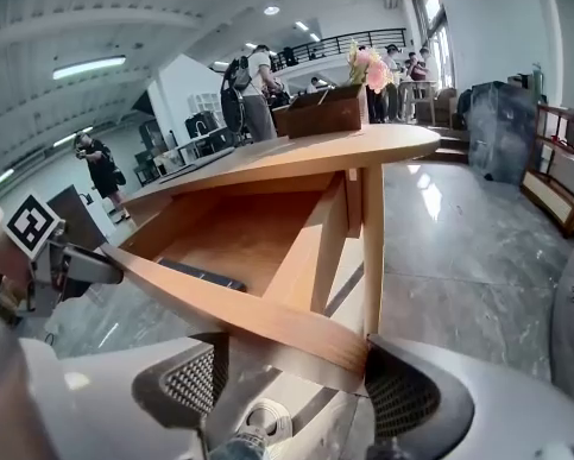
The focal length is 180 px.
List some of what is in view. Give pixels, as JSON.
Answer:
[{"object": "dark book", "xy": [205, 275]}]

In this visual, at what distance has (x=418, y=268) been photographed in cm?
52.8

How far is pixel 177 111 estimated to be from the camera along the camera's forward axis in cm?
349.3

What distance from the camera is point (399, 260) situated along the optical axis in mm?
580

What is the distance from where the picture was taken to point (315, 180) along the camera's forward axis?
0.327 metres

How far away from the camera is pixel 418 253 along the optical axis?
0.581m

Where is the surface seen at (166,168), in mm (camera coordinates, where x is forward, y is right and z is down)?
(3555, -2657, -1412)

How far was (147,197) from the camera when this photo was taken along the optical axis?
34.3 centimetres

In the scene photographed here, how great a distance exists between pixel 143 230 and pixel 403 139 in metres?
0.436

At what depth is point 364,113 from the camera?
39.1 centimetres

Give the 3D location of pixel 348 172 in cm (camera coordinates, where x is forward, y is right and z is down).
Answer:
(20.1, 7.2, -6.8)

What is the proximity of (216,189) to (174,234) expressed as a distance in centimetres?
15.4

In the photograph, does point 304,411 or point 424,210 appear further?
point 424,210

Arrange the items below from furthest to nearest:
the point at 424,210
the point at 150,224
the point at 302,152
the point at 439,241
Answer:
the point at 424,210, the point at 439,241, the point at 150,224, the point at 302,152

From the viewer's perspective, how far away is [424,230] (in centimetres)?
68.0

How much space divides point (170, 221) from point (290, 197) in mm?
249

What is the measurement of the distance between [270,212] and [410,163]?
1.807m

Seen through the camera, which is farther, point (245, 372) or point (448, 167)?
point (448, 167)
